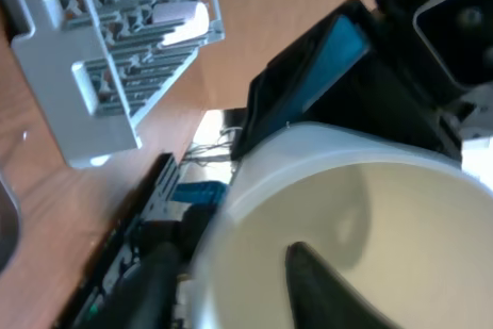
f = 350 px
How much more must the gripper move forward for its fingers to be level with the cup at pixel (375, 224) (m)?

0.032 m.

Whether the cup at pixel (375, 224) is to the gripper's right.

Yes.

